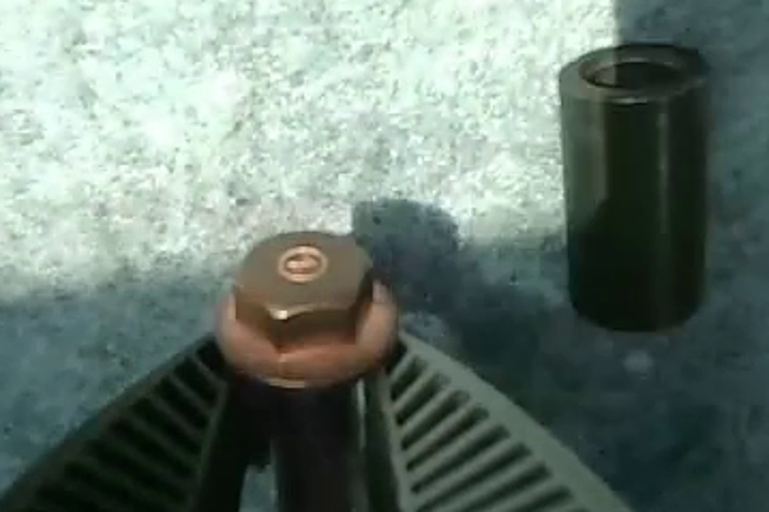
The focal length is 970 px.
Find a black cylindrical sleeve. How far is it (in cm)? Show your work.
Pixel: (632, 185)
Edges: (634, 43), (634, 330)
Size in the image = 330 - 43 = 287 px
Real size ~ 3.6 cm
Distance from the camera = focal length * real size / size in the image = 970 * 3.6 / 287 = 12.2 cm
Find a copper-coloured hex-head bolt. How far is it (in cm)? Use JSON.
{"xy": [300, 298], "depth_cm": 11.2}
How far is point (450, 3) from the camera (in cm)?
11.7
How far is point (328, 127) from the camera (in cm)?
12.7
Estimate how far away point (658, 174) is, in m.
0.111
